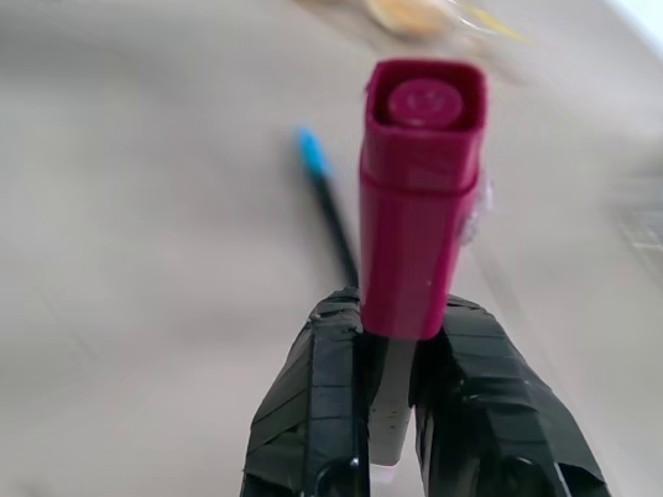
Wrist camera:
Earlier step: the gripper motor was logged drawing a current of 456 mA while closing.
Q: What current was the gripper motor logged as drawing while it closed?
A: The gripper motor was logged drawing 456 mA.
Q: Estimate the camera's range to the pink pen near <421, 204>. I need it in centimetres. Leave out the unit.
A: 5.9
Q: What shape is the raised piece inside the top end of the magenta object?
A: Round
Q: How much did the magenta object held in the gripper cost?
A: Can't tell from the photo
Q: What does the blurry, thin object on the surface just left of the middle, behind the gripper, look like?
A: A dark pen with a blue end
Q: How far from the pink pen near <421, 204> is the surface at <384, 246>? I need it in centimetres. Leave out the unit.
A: 0.7
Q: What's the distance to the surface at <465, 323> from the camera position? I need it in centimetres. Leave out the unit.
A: 7.4
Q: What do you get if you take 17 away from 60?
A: Taking 17 away from 60 leaves 43.
